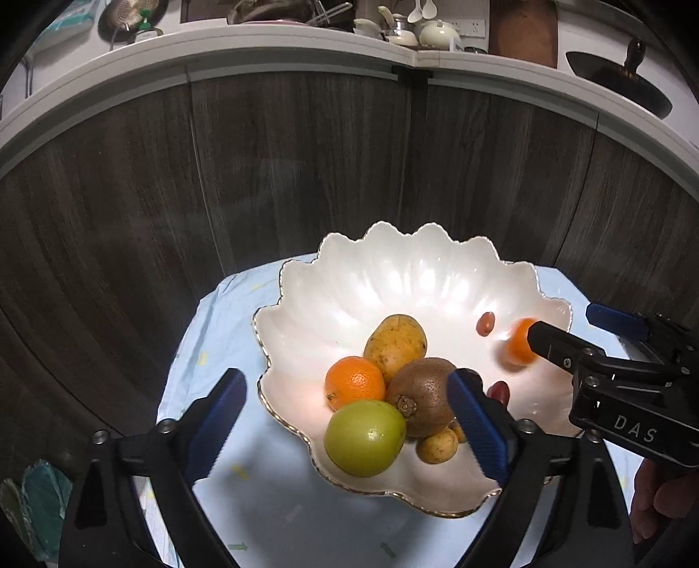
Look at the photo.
Q: Which is farther out, the speckled yellow mango @ 396,343 or the brown kiwi @ 422,396? Answer in a sentence.
A: Looking at the speckled yellow mango @ 396,343 and the brown kiwi @ 422,396, the one further back is the speckled yellow mango.
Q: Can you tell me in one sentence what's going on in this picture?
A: Black gripper arms reach around a white scalloped bowl of assorted produce on a light blue cloth, with dark wood-look cabinets and a kitchen counter behind it.
Q: What's the depth of pixel 160,281 in this frame, in millimeters? Answer in a sentence.
A: Along the camera's viewing axis, pixel 160,281 is 332 mm out.
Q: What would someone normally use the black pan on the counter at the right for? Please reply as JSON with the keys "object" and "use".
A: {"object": "black pan", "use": "cooking or frying food on a stove"}
Q: By what amount is pixel 250,407 deeper than the green apple @ 365,437, in millimeters? Answer in a sentence.
A: Relative to the green apple @ 365,437, pixel 250,407 is further back by 71 mm.
